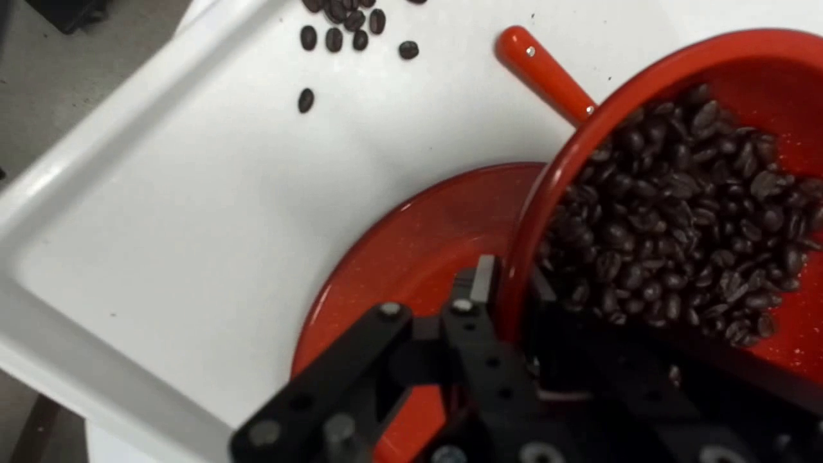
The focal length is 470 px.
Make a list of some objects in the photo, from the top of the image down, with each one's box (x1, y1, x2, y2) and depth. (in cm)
1. white tray: [0, 0, 823, 462]; 23.3 cm
2. coffee bean: [369, 8, 386, 35]; 23.1 cm
3. coffee bean: [343, 10, 366, 32]; 22.9 cm
4. coffee bean: [300, 25, 317, 51]; 22.5 cm
5. coffee bean: [325, 28, 343, 53]; 22.7 cm
6. coffee bean: [352, 30, 368, 51]; 23.1 cm
7. coffee bean: [399, 41, 419, 60]; 23.9 cm
8. coffee bean: [298, 88, 314, 113]; 23.0 cm
9. red plate: [293, 163, 543, 463]; 25.3 cm
10. coffee bean: [750, 170, 777, 201]; 17.7 cm
11. coffee bean: [740, 219, 763, 242]; 17.9 cm
12. coffee bean: [781, 244, 804, 277]; 17.8 cm
13. coffee bean: [595, 251, 622, 282]; 17.4 cm
14. coffee bean: [743, 291, 770, 310]; 18.2 cm

